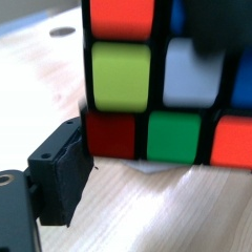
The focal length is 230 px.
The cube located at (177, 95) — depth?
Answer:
7.6 cm
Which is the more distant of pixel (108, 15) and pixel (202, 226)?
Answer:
pixel (202, 226)
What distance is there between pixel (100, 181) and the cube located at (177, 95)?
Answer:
13.5 cm
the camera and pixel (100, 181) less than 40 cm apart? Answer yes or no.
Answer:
yes
